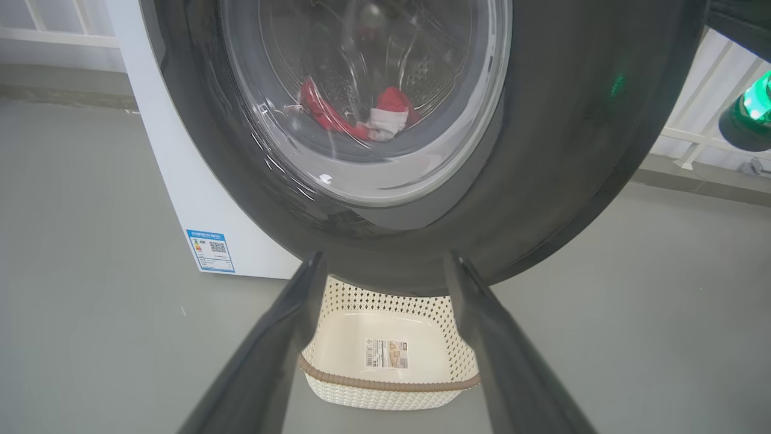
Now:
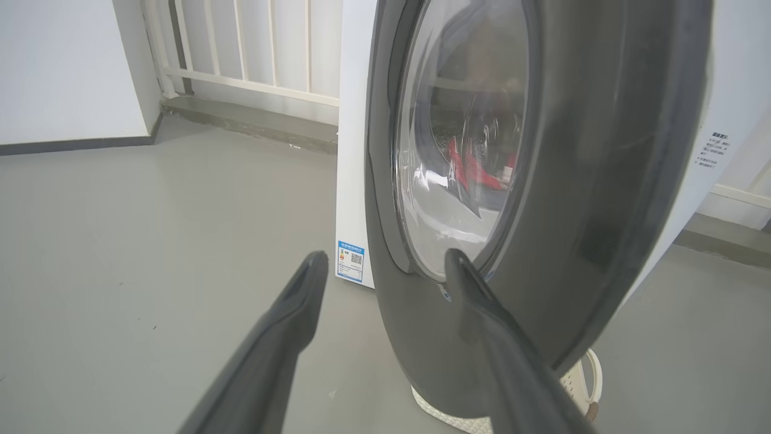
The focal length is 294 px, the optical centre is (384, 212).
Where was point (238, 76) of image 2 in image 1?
[29, 25]
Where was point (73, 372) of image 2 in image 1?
out of view
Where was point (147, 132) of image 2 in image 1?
out of view
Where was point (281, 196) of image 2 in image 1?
[120, 180]
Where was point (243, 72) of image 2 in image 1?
[35, 18]
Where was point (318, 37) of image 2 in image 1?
out of view
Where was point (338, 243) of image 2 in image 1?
[188, 233]
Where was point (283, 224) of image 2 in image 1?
[125, 217]
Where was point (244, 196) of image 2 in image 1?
[64, 190]
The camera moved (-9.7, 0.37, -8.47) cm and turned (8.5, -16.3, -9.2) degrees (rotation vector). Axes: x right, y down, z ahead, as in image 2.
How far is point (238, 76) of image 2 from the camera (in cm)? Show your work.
Match in image 1: (29, 25)
Lens distortion: too large to triangulate
Estimated depth ≈ 134.4 cm
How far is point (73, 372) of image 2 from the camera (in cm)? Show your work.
Match in image 1: out of view, so can't triangulate
Estimated depth ≈ 50.7 cm
